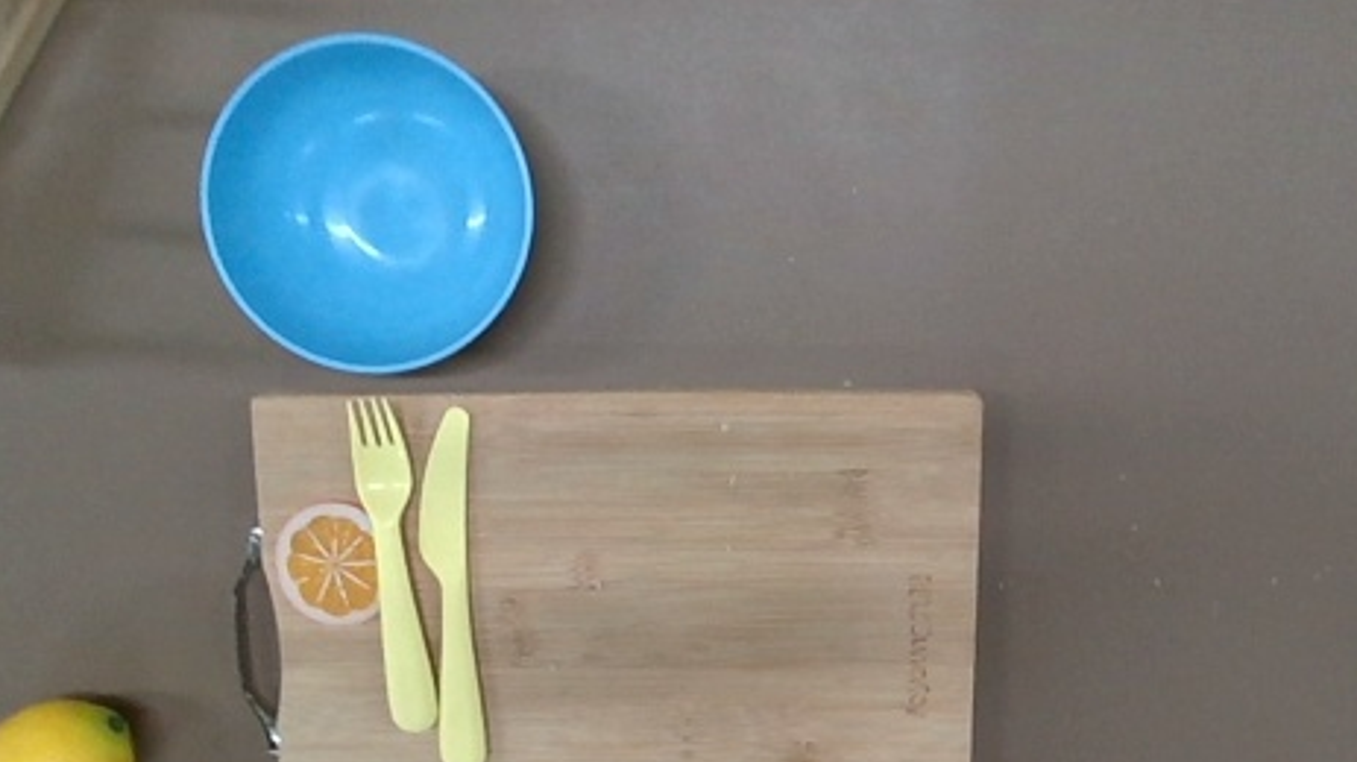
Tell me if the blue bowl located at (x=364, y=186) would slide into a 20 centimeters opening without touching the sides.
Yes
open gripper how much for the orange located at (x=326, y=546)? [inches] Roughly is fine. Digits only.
2
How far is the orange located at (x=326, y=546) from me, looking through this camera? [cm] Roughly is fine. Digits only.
52
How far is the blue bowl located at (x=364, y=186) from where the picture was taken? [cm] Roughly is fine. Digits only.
49
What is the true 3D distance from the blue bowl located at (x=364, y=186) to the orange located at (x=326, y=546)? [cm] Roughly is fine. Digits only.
16
